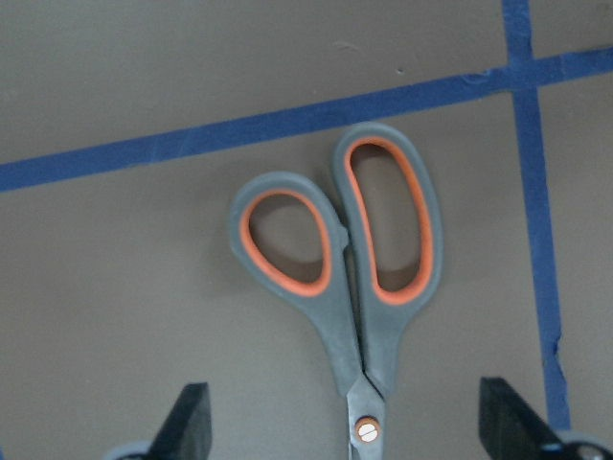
Question: Give the pixel coordinates of the scissors.
Answer: (x=356, y=260)

